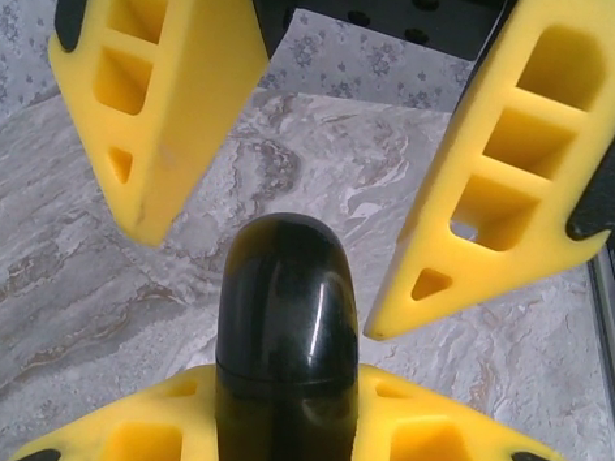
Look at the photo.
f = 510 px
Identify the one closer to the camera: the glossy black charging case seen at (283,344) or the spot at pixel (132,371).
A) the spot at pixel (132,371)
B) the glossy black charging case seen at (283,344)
B)
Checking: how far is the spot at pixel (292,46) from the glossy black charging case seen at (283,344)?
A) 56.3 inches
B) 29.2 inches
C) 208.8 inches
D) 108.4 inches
B)
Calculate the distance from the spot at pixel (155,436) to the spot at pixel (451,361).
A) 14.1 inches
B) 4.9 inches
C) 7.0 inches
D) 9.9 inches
A)
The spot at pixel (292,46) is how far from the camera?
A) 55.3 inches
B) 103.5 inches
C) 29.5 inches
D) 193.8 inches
C)
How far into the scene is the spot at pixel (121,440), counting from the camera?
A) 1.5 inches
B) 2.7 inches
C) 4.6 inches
B)
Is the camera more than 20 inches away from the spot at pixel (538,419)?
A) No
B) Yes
A)
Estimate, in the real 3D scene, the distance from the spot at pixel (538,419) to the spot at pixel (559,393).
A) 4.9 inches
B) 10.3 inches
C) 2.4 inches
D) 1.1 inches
D)
